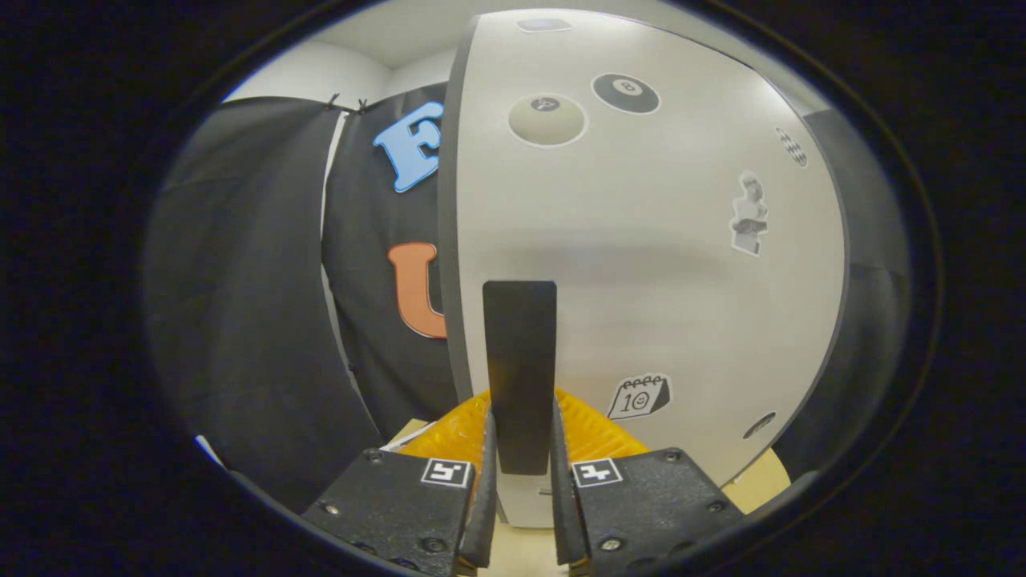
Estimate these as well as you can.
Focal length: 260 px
[request] How broad is the black vertical handle? (Unit: centimeters) Just the number.
[reply] 3
[request] At what distance from the camera does the black vertical handle appear? (Unit: centimeters) Just the number.
[reply] 10
